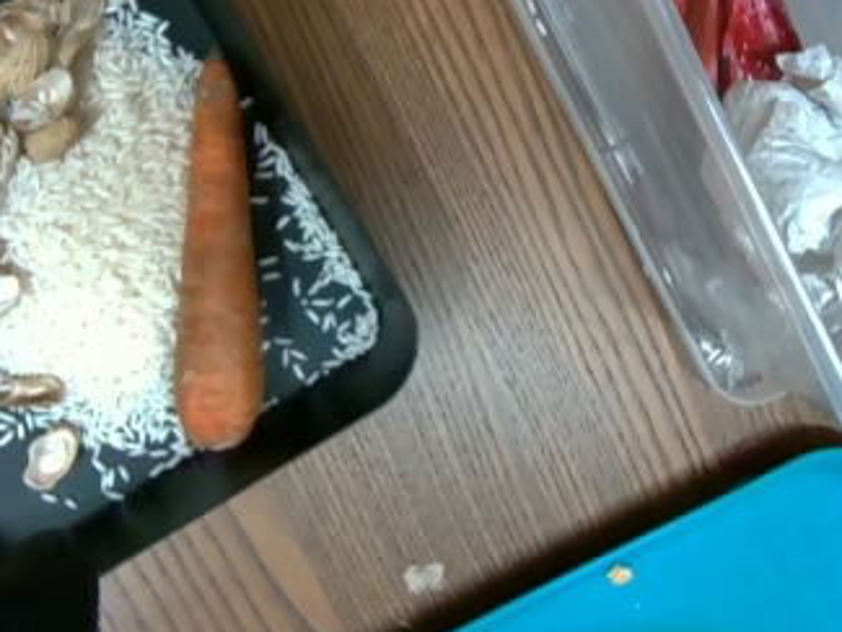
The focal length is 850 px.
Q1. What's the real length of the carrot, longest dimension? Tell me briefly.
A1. About 0.126 m, I think.

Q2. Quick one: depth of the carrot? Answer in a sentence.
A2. The carrot sits about 0.268 m away.

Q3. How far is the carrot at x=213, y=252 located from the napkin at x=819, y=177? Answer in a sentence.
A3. I'd say 0.191 m.

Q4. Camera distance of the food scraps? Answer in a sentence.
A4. Its depth is about 0.267 m.

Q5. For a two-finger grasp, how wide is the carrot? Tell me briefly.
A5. Roughly 0.022 m.

